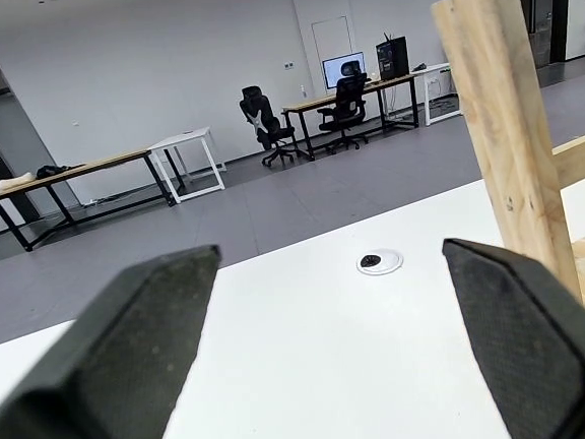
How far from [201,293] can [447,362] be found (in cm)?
23.8

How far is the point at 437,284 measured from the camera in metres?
0.330

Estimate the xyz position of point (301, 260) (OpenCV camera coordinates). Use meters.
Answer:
(0.013, 0.060, 0.443)

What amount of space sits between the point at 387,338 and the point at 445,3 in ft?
0.830

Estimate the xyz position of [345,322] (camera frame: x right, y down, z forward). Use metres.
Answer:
(0.056, 0.109, 0.314)

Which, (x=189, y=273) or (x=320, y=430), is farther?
(x=320, y=430)

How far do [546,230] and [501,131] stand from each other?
0.201ft

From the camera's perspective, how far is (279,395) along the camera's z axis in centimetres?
25.7

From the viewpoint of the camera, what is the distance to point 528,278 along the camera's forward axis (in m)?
0.060

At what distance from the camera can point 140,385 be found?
6.1 centimetres

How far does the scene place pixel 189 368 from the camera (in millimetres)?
78

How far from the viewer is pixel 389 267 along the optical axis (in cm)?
37.6

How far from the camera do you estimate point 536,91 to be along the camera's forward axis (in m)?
0.148

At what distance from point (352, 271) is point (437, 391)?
0.181m

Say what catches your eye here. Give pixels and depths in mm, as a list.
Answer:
- small round grommet [381, 262]: 389 mm

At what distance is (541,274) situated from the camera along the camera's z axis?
0.198 ft

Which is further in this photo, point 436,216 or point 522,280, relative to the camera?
point 436,216

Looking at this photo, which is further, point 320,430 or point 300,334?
point 300,334
